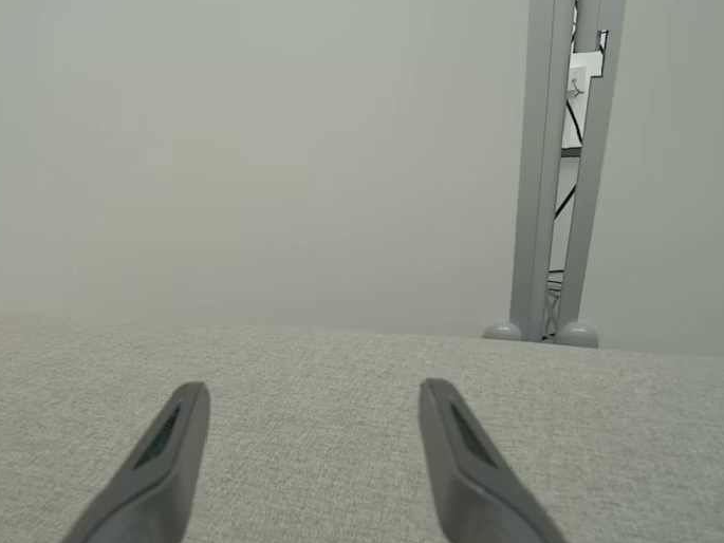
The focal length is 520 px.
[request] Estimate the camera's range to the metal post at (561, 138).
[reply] approx. 50.0 centimetres
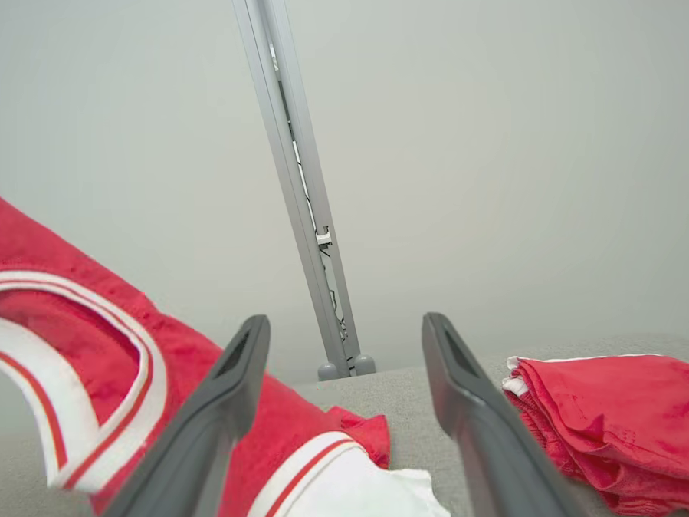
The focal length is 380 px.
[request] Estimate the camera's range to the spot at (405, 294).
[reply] approx. 68.8 centimetres
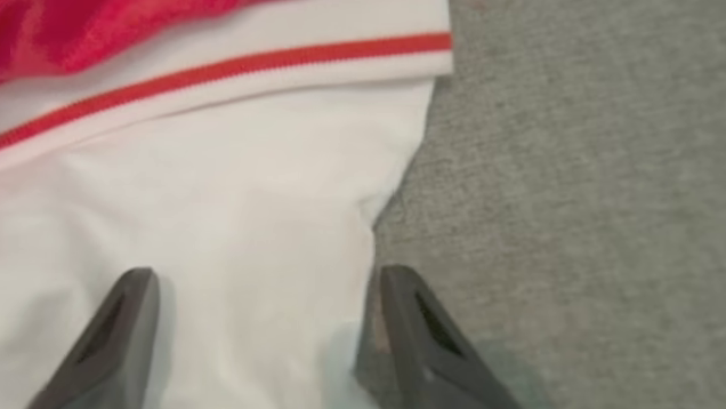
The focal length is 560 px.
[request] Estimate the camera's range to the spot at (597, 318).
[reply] approx. 10.5 centimetres
